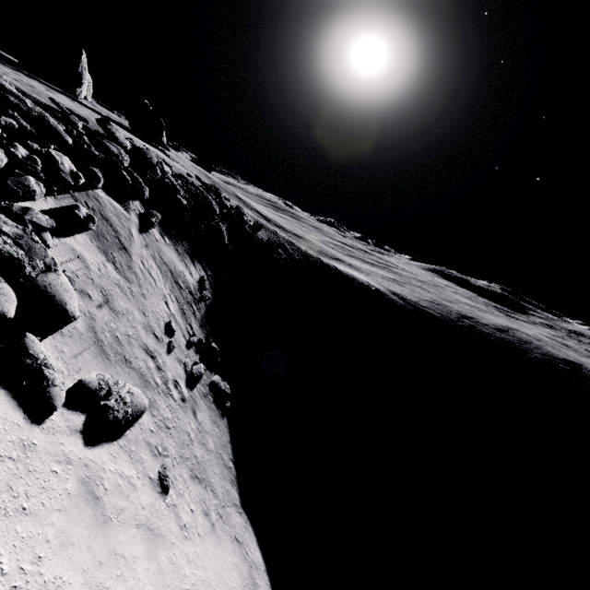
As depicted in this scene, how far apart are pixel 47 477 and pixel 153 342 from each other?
603cm

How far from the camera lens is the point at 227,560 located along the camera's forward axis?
1031cm

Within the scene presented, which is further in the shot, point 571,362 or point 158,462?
point 571,362

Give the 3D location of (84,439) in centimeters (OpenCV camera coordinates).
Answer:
(-531, 363, 743)

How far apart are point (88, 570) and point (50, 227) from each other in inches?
349

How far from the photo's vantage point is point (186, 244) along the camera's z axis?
61.2ft

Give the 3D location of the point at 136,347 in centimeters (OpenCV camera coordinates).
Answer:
(-578, 190, 1079)

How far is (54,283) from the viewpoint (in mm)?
8086

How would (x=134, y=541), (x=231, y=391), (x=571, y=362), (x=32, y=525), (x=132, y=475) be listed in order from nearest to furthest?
1. (x=32, y=525)
2. (x=134, y=541)
3. (x=132, y=475)
4. (x=231, y=391)
5. (x=571, y=362)

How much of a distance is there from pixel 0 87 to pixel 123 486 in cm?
1431

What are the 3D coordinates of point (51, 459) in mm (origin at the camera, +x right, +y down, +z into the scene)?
(-5298, 3576, 6410)

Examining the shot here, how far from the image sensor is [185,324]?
1501 cm

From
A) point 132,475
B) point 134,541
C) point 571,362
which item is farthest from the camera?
point 571,362

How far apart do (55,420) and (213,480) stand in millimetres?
7017

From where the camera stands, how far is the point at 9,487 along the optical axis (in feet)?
18.0

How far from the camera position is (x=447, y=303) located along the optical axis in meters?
74.4

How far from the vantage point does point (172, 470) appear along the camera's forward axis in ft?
32.5

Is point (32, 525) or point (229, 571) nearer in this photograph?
point (32, 525)

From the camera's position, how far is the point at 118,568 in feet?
22.0

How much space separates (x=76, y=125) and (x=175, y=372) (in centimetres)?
1247

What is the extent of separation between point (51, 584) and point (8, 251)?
7031 mm

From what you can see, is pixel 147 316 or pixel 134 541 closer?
pixel 134 541

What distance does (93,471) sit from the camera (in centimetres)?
723
